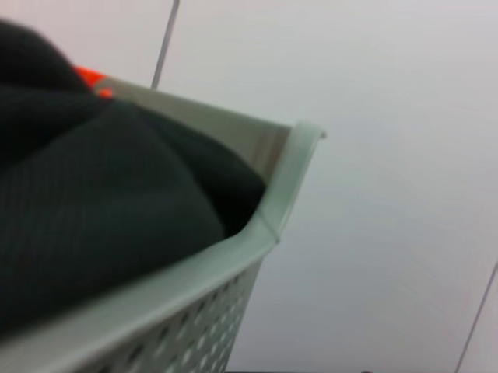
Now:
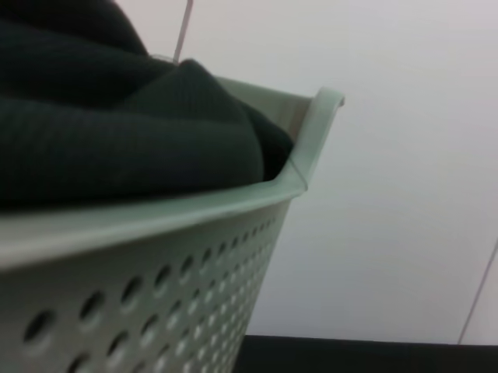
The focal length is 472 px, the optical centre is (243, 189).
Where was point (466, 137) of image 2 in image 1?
[463, 159]
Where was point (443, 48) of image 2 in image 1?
[439, 66]
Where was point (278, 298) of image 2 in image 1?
[265, 329]
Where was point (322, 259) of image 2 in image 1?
[312, 287]
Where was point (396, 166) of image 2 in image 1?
[390, 189]
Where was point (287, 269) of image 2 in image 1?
[275, 298]
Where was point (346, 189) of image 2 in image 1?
[337, 213]
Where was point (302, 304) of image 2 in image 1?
[290, 334]
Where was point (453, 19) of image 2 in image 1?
[449, 35]
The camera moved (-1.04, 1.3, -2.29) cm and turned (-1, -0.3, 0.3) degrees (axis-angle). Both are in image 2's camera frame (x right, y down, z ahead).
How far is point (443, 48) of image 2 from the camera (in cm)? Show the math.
Same point in image 1: (439, 66)
Lens distortion: small
Corrected for the turn = (439, 66) rotated by (1, 0.3, -0.3) degrees = (442, 56)
Parallax in y = 56 - 48 = 8 px, too small to triangulate
Depth ~ 43.1 cm
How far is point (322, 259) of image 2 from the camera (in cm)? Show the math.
Same point in image 1: (312, 287)
Lens distortion: small
Corrected for the turn = (312, 287) rotated by (1, 0.3, -0.3) degrees = (315, 278)
Parallax in y = 278 - 259 = 19 px
Pixels from centre = 278 - 189 = 89 px
Depth = (focal length * move down - pixels from centre * move ahead) / parallax = (472 * 1.3 - 89 * (-2.29)) / 19 = (613.6 - (-203.81)) / 19 = 817.41 / 19 = 43.0 cm
